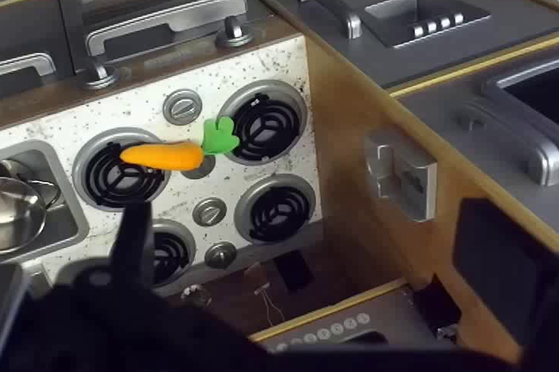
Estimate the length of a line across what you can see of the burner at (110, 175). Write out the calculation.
True size ≈ 10.3 cm
Edges: (88, 161), (148, 200)
Size in pixels = √((148 - 88)² + (200 - 161)²) = 72 px
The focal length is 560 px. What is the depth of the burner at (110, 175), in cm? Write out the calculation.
Depth = focal length × true size / size in pixels = 560 × 10.3 / 72 = 80.1 cm
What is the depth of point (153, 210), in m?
0.815
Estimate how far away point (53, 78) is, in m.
0.795
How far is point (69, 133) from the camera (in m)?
0.717
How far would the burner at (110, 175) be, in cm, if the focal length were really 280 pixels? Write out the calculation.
Depth = focal length × true size / size in pixels = 280 × 10.3 / 72 = 40.1 cm
